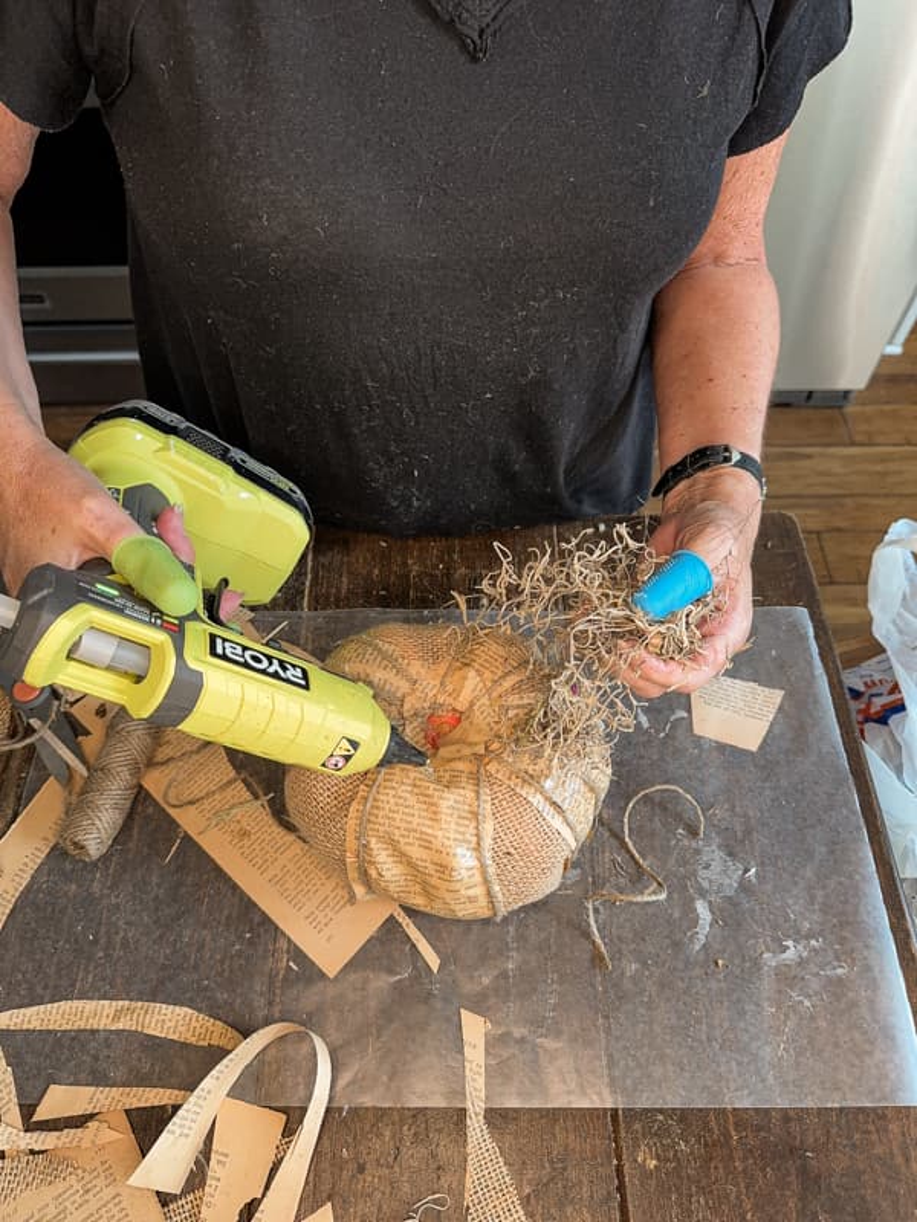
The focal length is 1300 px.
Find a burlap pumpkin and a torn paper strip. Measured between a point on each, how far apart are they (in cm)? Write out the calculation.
Burlap pumpkin: at (466, 782), depth ~ 71.6 cm
Torn paper strip: at (263, 854), depth ~ 78.1 cm
Offset in the image plane ~ 13.2 cm
Depth offset = 78.1 - 71.6 = 6.5 cm
Distance = sqrt(offset in the image plane**2 + depth offset**2) = sqrt(13.2**2 + 6.5**2) = 14.7 cm
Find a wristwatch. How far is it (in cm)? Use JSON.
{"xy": [708, 465], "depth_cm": 76.0}
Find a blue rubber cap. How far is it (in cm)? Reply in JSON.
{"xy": [674, 585], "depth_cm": 69.1}
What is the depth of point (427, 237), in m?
0.686
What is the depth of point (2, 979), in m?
0.736
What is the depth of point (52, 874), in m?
0.768
